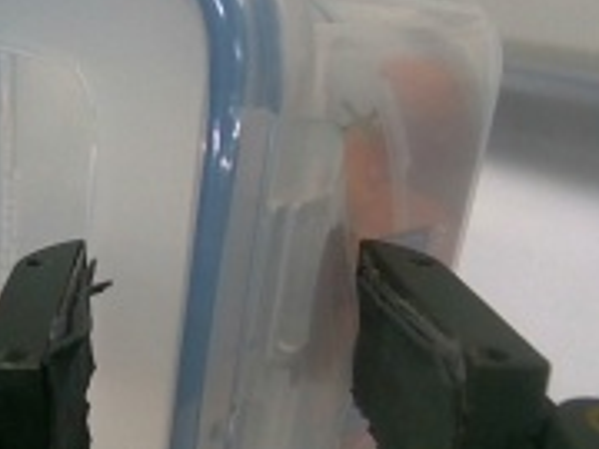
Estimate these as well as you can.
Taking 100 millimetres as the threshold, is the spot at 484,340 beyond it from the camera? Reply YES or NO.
NO.
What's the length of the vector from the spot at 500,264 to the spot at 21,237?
149 millimetres.
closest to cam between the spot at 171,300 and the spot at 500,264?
The spot at 171,300.
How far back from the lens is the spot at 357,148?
96 millimetres.
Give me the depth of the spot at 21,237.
140 millimetres.
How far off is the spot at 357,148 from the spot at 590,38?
187 millimetres.
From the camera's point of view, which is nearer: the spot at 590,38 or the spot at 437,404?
The spot at 437,404.
